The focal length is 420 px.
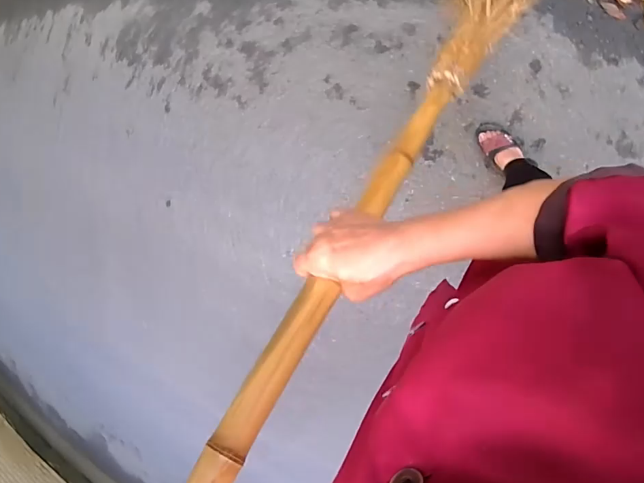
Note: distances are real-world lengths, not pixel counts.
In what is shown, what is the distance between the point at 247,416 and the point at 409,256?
180mm

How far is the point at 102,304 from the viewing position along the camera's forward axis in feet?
6.188

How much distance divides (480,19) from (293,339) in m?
0.671

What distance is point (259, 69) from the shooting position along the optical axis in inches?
49.87

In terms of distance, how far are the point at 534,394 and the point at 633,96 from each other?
112.4 cm

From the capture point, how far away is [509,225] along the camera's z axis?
286 millimetres

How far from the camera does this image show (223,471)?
0.278m

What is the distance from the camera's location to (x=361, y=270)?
34.2 centimetres

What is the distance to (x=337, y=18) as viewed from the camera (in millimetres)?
1146

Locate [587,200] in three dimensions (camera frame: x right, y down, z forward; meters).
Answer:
(0.164, -0.027, 0.223)

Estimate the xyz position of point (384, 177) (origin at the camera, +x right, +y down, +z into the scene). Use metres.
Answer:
(0.066, -0.069, 0.443)

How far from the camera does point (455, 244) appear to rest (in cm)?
30.6

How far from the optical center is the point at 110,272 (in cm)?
177.8

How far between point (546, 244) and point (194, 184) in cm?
134.5

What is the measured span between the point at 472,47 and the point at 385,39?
0.583 metres

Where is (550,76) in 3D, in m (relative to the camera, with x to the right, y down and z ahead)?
(0.605, -0.461, 0.959)

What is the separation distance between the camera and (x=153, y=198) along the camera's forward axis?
1.541m
